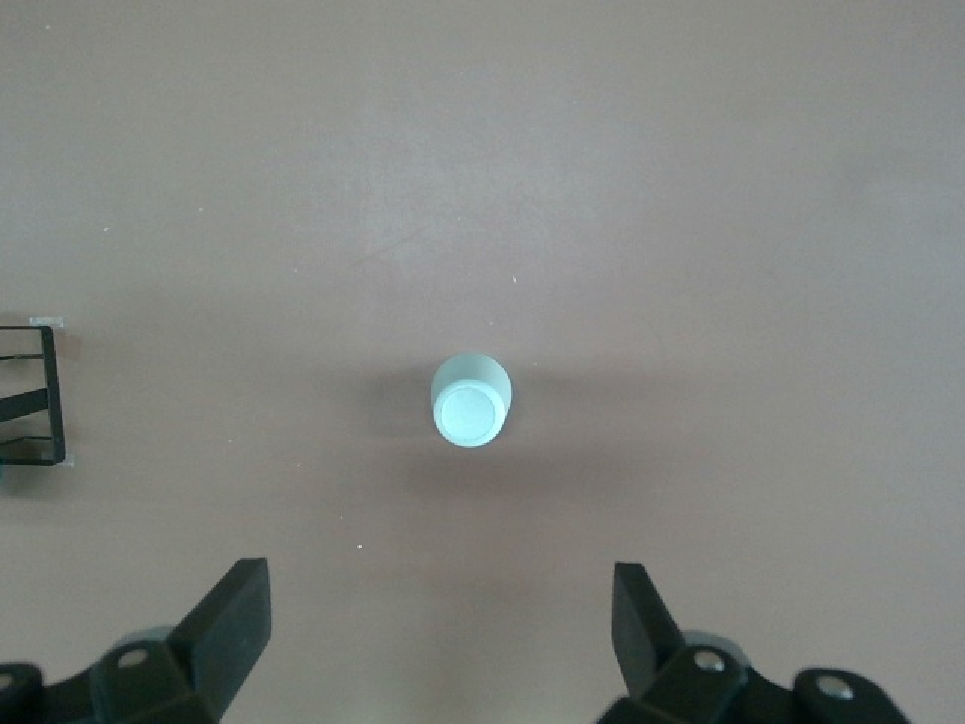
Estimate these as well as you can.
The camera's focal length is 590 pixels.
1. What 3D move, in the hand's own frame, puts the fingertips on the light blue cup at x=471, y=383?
Right 0.2 centimeters, up 1.0 centimeters, forward 29.8 centimeters
